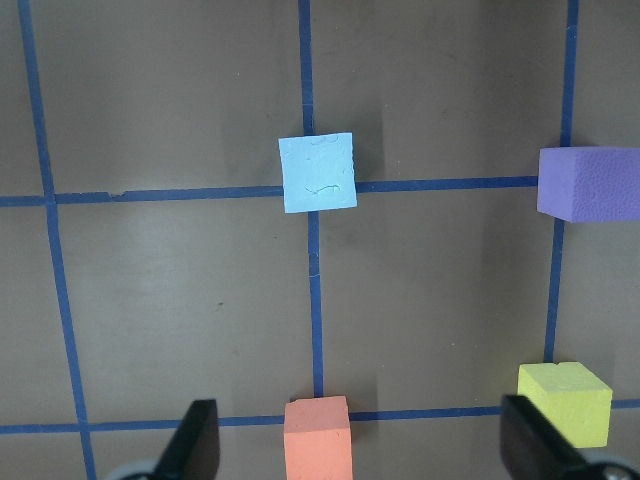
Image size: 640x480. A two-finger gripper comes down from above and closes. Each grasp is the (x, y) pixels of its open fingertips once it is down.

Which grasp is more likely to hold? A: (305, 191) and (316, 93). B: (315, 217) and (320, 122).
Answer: B

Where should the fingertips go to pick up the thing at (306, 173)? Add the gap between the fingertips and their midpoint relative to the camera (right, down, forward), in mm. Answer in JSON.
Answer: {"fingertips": [[272, 174], [362, 167]], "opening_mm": 78, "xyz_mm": [-4, -60, 403]}

